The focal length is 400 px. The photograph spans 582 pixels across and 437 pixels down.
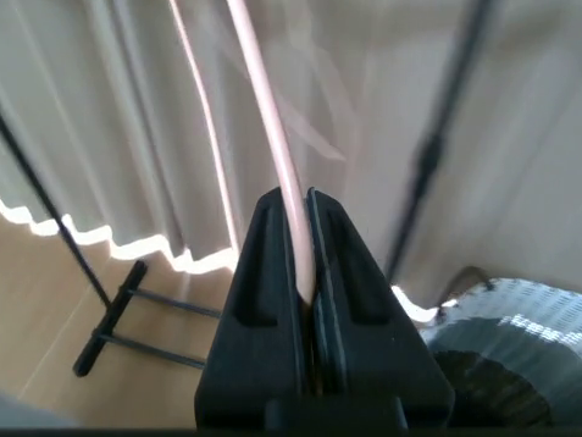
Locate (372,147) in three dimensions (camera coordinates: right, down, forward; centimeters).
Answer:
(17.3, -15.2, 85.1)

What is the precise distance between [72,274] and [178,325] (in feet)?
1.316

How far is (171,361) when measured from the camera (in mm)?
1058

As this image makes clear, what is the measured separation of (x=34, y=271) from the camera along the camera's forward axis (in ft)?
3.961

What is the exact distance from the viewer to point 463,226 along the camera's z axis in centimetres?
100.8

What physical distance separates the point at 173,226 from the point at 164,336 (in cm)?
31.6

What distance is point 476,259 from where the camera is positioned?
1094mm

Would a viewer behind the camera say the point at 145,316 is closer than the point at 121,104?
No

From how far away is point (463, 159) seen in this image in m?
0.861

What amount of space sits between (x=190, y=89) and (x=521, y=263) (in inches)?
37.08

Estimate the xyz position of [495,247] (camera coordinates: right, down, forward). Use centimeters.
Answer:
(52.8, 7.4, 104.5)

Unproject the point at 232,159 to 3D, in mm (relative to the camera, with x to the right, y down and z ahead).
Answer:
(-138, -140, 927)

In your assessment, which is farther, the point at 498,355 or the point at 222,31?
the point at 498,355

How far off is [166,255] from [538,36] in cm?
108.1

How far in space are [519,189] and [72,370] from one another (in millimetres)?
1210

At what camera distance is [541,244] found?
1.023 meters

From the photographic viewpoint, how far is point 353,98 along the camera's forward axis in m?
0.767

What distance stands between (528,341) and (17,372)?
49.93 inches

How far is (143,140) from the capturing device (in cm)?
91.5

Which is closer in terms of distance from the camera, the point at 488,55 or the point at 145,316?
the point at 488,55

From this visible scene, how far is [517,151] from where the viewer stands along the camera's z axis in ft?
2.739
